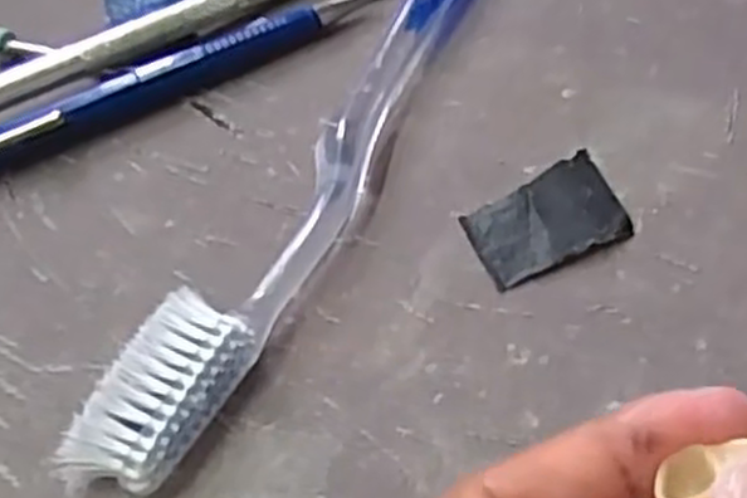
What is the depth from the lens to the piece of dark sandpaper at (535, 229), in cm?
20.6
